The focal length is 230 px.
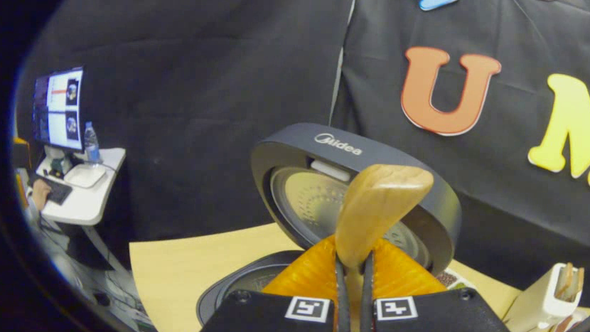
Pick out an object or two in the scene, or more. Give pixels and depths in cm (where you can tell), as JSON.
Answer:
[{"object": "raised lid", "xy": [436, 198]}, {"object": "white holder", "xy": [546, 305]}, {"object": "wooden spoon", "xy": [379, 205], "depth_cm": 9.0}]

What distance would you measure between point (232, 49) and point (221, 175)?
0.641 meters

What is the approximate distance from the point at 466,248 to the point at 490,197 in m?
0.208

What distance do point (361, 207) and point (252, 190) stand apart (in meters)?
1.077

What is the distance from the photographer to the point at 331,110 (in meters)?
0.912

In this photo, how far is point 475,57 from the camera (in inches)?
16.97

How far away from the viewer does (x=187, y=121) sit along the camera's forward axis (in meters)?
0.896

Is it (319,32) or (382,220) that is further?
(319,32)

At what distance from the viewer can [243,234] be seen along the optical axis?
0.630 meters

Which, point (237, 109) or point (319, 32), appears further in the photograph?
point (237, 109)

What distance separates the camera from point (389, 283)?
85 mm

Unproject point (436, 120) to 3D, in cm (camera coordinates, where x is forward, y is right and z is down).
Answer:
(57.3, 42.2, -15.2)

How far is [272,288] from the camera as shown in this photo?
9.2 centimetres

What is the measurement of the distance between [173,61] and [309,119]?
66.2 cm

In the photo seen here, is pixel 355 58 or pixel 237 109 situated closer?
pixel 355 58

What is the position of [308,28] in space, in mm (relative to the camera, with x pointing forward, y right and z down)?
(713, 19, -585)

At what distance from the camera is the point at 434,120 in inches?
22.72

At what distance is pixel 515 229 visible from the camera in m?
0.387
